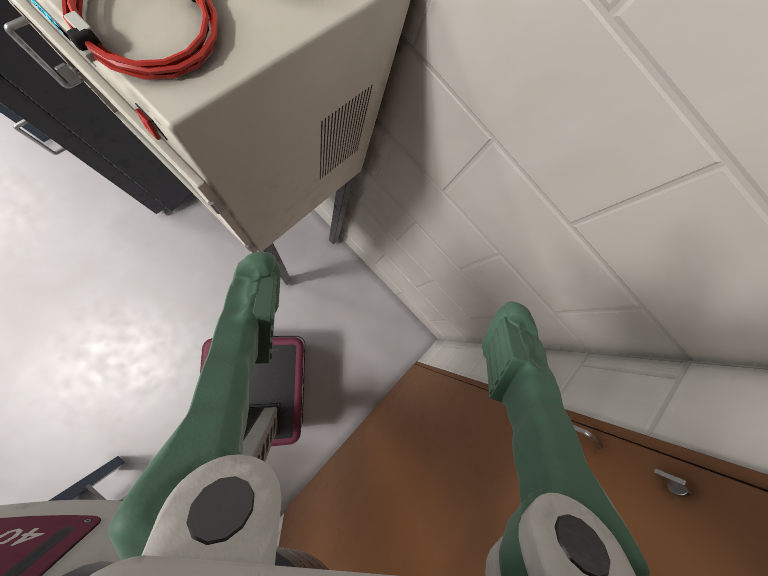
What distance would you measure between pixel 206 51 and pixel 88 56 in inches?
4.05

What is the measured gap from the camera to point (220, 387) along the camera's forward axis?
6.8 cm

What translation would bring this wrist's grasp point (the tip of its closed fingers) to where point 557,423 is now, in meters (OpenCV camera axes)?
(0.047, 0.030, -0.054)

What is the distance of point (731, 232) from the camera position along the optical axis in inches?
13.87

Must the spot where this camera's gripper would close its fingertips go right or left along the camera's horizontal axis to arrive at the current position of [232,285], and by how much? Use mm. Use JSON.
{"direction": "left", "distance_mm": 56}

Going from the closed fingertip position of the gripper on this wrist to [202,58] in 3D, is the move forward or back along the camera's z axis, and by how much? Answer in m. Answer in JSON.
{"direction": "forward", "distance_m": 0.160}

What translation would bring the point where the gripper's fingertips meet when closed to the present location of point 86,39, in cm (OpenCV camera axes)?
(-27.6, -23.6, 13.2)

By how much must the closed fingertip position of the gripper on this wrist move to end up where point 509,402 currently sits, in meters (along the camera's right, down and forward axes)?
(0.043, 0.033, -0.032)

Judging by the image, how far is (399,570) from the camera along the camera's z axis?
0.621 meters

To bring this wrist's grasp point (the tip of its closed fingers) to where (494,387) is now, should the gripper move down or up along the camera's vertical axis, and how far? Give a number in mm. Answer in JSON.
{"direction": "down", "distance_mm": 30}

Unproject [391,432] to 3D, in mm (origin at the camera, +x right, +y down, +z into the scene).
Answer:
(29, 562, 1133)

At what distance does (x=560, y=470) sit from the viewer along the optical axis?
6.9 cm

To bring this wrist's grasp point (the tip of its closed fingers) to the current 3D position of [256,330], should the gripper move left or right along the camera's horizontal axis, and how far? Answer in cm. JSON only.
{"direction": "left", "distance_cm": 4.2}

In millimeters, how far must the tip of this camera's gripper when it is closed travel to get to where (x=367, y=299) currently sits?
1420

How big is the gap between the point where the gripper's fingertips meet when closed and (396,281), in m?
1.278

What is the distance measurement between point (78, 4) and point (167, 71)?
0.097 meters

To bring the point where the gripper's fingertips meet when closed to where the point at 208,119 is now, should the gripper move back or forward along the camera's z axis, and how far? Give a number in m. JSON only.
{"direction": "forward", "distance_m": 0.179}

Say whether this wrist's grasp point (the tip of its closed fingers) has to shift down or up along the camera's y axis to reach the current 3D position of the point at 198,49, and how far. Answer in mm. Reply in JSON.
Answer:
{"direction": "up", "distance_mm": 252}

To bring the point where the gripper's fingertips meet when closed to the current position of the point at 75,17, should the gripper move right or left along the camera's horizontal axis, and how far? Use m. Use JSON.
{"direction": "left", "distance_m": 0.282}
